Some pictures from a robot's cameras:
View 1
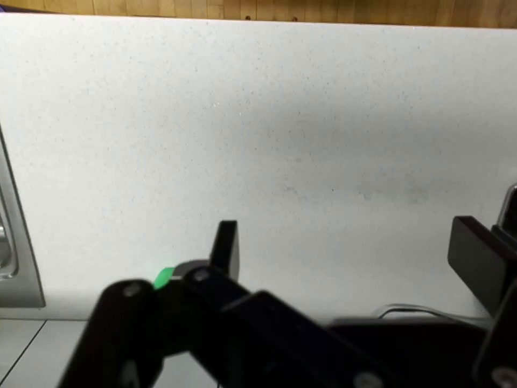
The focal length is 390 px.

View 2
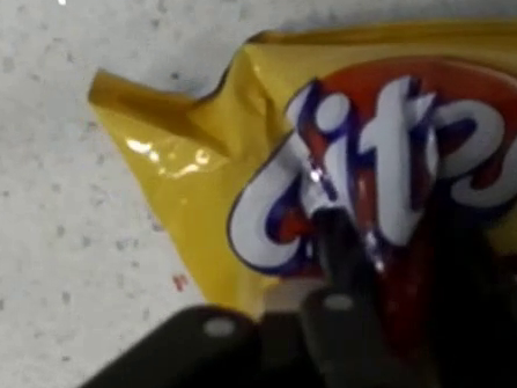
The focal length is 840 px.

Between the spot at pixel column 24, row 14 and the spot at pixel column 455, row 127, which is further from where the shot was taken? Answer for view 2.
the spot at pixel column 24, row 14

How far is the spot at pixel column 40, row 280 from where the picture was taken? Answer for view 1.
33.9 inches

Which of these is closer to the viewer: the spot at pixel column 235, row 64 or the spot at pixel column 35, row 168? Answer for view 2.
the spot at pixel column 235, row 64

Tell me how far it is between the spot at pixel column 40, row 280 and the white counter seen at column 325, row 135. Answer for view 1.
26.6 inches

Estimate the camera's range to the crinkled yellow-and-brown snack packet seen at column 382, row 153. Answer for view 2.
5.8 inches

